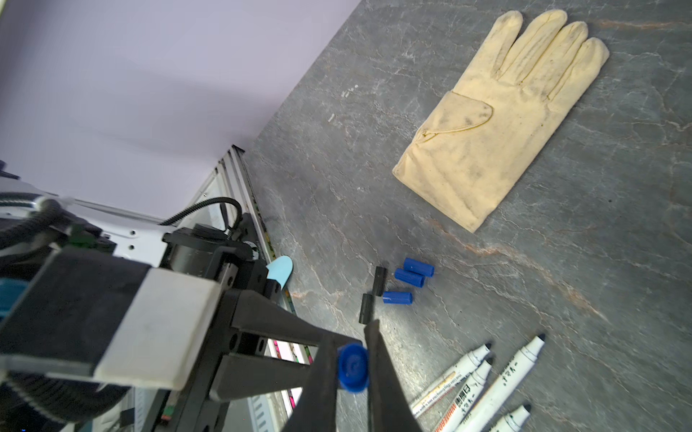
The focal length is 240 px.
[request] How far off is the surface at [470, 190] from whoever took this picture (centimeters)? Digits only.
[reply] 28.2
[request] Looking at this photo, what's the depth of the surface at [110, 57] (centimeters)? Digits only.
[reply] 42.4
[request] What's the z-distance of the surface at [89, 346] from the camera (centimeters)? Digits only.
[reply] 6.6
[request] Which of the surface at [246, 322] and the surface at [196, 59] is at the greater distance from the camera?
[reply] surface at [196, 59]
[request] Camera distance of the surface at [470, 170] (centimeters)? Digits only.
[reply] 28.7
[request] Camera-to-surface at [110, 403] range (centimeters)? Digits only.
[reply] 11.5
